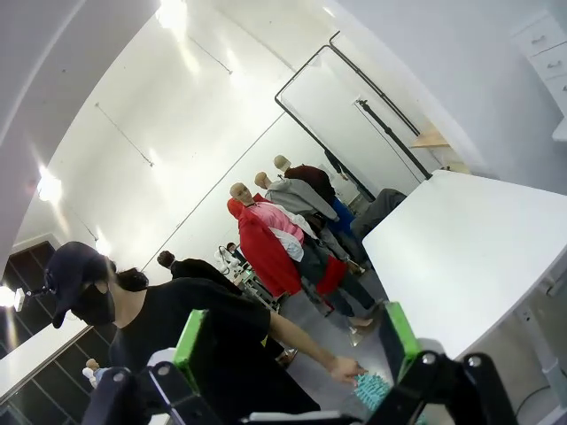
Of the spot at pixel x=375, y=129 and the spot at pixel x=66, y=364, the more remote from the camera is the spot at pixel x=66, y=364.
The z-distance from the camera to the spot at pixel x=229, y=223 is 18 ft.
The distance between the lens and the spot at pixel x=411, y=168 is 12 ft.
